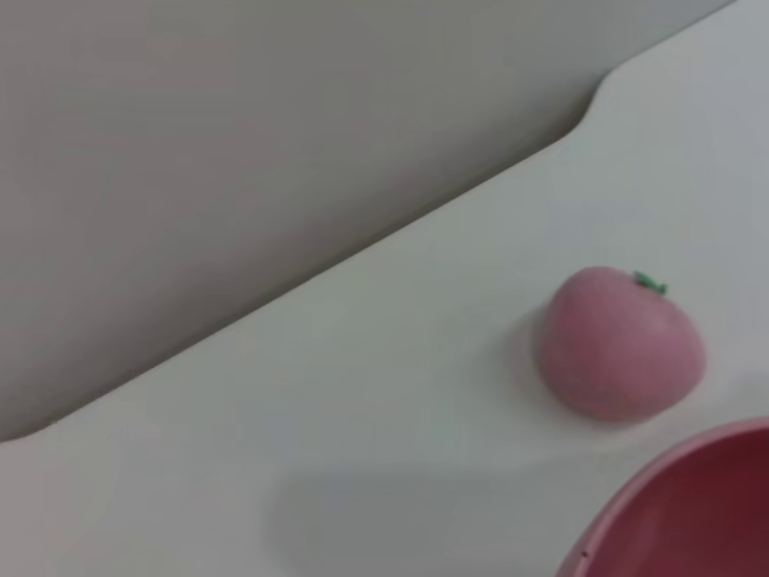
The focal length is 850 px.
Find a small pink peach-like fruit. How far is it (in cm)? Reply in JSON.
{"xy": [620, 344], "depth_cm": 32.7}
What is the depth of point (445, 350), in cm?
38.2
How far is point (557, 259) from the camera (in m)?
0.403
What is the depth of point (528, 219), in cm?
42.1
